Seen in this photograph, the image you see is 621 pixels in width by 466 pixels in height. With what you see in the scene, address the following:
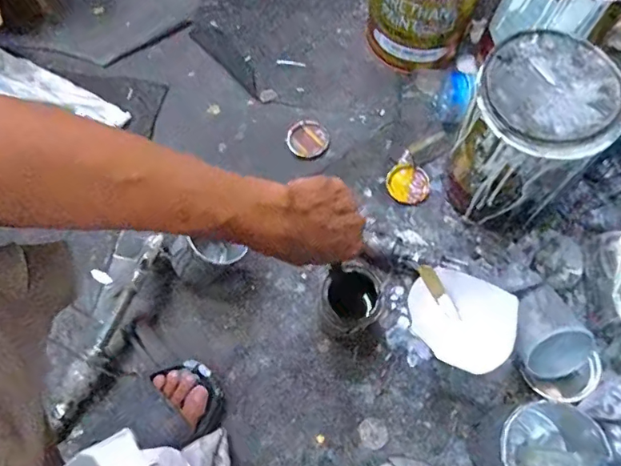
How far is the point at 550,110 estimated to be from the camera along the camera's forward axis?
54.3cm

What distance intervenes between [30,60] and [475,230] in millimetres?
777

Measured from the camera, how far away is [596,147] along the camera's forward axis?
1.741 feet

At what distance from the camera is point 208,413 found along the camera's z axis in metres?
0.608

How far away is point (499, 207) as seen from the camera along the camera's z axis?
650mm

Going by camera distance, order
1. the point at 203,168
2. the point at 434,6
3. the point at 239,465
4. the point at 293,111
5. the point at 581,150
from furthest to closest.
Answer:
the point at 293,111
the point at 434,6
the point at 239,465
the point at 581,150
the point at 203,168

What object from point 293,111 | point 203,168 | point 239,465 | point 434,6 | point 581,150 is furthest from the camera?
point 293,111

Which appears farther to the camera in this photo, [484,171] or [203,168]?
[484,171]

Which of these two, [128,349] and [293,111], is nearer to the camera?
[128,349]

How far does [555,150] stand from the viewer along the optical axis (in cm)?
53.3

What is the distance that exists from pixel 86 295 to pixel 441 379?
0.501m

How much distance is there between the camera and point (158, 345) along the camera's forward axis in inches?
26.28

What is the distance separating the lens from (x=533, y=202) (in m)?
0.624

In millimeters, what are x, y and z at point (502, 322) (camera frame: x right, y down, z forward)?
(212, 98, 549)

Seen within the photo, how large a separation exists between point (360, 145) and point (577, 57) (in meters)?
0.306

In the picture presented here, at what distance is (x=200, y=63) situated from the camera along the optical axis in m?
0.835

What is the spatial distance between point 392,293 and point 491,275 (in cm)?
13.9

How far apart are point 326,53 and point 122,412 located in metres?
0.621

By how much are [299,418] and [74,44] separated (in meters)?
0.717

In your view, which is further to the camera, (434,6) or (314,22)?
(314,22)

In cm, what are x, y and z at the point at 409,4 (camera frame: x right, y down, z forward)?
(13.6, -31.4, 68.6)

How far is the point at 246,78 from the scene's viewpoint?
820mm

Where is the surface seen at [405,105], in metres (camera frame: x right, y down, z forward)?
(0.147, -0.198, 0.775)
